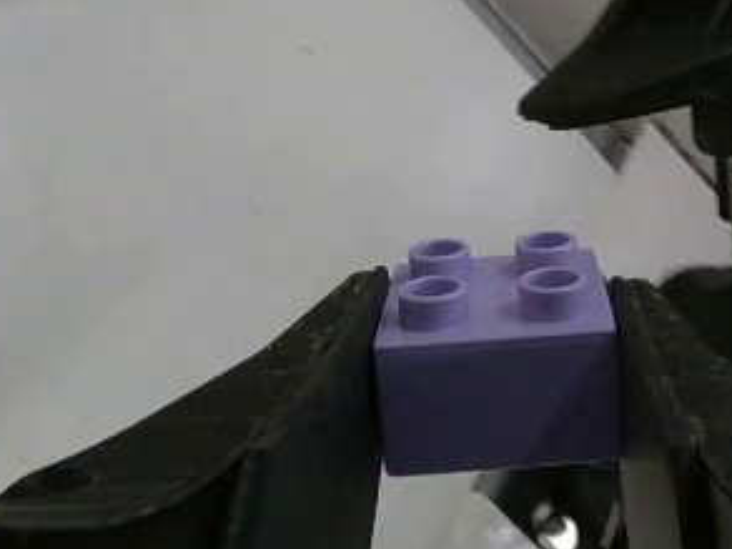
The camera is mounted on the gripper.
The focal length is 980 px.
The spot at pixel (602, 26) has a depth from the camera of 0.19 m.
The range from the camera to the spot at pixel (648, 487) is 0.09 m.
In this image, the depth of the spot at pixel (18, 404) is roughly 0.41 m.
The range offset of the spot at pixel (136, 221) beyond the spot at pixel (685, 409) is 0.38 m.
